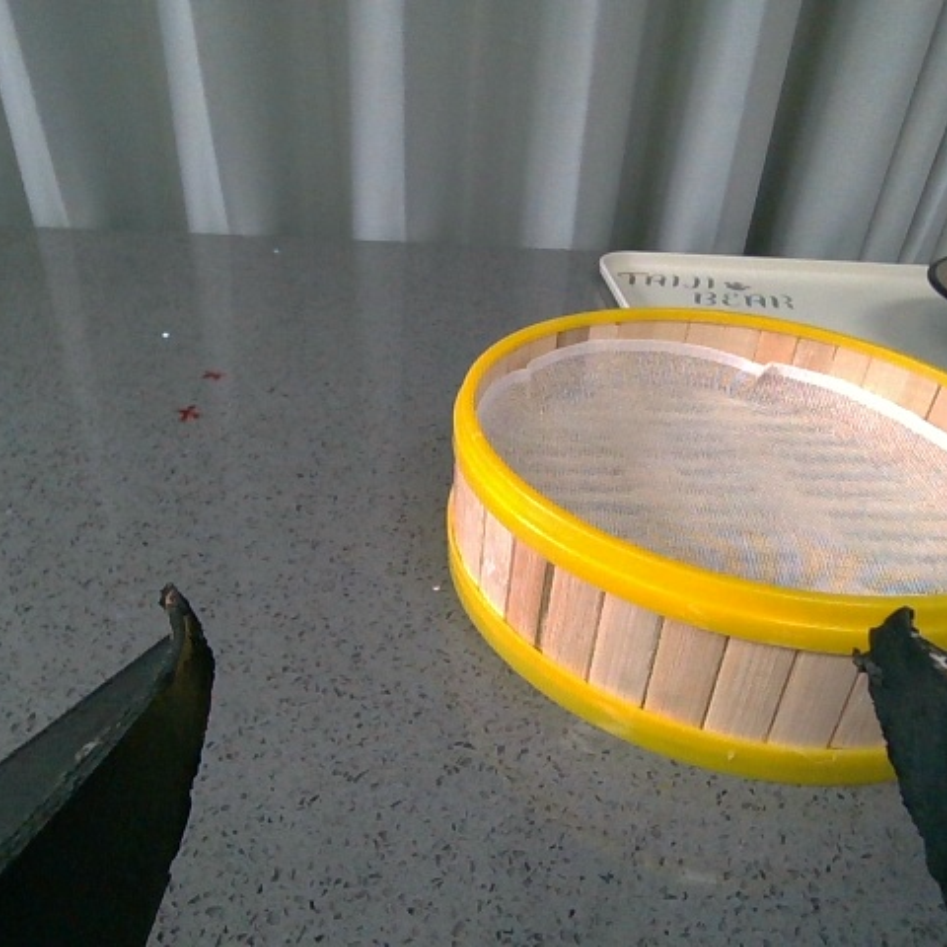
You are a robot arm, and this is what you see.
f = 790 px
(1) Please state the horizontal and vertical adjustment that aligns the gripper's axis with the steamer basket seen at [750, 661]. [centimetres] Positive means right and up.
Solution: (6.8, -7.6)
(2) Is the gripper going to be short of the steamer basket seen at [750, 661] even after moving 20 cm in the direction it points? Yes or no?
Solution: No
